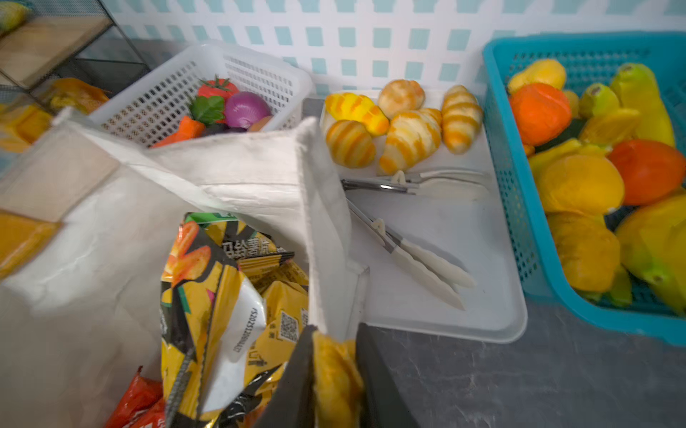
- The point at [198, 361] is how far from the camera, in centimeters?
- around 14.3 centimeters
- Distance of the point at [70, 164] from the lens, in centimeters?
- around 15.2 centimeters
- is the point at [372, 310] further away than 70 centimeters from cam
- nope
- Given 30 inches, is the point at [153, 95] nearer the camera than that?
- yep
